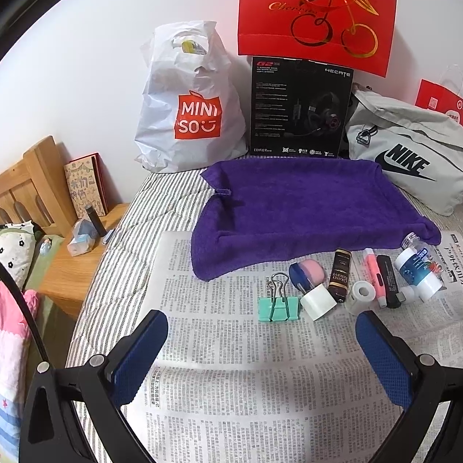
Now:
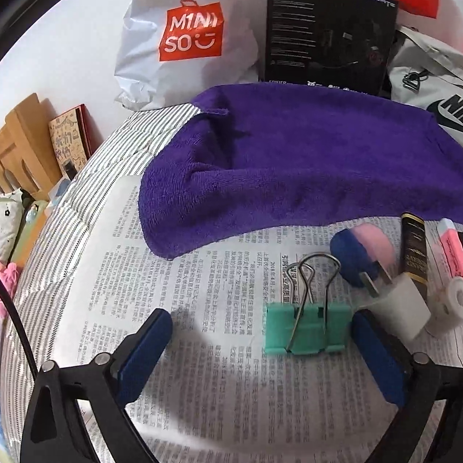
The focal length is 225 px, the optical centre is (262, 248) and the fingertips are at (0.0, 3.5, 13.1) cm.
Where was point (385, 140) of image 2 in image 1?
[337, 196]
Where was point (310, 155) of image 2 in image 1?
[282, 217]
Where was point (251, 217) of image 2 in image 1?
[248, 258]
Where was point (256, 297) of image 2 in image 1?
[254, 297]
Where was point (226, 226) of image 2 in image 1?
[236, 263]
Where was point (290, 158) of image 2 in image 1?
[269, 220]
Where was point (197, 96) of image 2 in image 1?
[204, 170]
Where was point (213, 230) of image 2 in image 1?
[229, 266]
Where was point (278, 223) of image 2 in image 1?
[262, 261]
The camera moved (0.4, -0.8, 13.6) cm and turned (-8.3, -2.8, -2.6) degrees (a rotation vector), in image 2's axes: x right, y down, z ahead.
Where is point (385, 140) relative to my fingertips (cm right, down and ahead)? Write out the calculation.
In image 1: (337, 196)
Lens distortion: too large to triangulate
Estimated depth ≈ 22.3 cm
Right of the camera ≈ 15.1 cm
Down from the camera ≈ -13.3 cm
Offset = (right, down, depth) − fingertips = (15.1, -13.3, 22.3) − (0.0, 3.5, 13.1) = (15.1, -16.8, 9.2) cm
Would closing now pinch that exact spot? no
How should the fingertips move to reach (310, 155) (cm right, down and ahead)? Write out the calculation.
In image 1: (282, 217)
Lens distortion: too large to triangulate
Estimated depth ≈ 19.0 cm
Right of the camera ≈ 4.4 cm
Down from the camera ≈ -8.5 cm
Offset = (right, down, depth) − fingertips = (4.4, -8.5, 19.0) − (0.0, 3.5, 13.1) = (4.4, -12.0, 5.9) cm
Would closing now pinch that exact spot? no
